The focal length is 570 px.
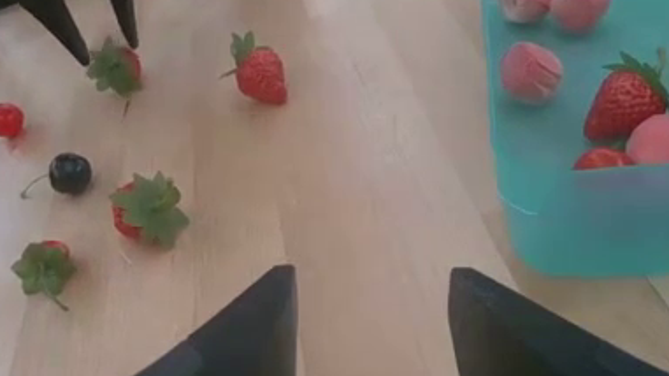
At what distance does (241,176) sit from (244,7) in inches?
8.54

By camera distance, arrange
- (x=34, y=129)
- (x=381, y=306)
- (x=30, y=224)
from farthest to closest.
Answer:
(x=34, y=129), (x=30, y=224), (x=381, y=306)

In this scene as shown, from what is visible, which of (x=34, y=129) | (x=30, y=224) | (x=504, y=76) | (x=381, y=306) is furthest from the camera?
(x=34, y=129)

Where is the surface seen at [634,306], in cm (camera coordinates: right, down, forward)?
(11.5, 4.5, 21.8)

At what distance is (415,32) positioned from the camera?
39.5 cm

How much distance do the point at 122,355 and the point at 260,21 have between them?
0.29 meters

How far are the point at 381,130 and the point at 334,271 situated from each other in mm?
99

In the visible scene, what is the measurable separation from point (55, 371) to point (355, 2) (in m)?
0.33

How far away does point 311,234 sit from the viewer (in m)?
0.28

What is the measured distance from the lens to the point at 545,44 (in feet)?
1.14

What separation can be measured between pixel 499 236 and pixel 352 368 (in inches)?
3.50

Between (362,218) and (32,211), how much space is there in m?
0.21

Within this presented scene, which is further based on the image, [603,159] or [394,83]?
[394,83]

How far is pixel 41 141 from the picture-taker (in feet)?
1.35

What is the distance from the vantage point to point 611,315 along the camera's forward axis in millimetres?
217

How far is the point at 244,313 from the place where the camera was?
83mm

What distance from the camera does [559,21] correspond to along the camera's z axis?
13.72 inches

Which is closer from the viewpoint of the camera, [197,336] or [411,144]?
[197,336]

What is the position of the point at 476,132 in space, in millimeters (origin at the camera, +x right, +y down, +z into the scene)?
(77, -30, 309)

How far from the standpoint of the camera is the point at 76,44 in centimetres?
40.8

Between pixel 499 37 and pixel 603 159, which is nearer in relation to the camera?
pixel 603 159

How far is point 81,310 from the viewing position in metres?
0.28

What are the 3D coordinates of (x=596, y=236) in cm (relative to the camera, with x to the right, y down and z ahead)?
(9.7, 1.8, 21.3)
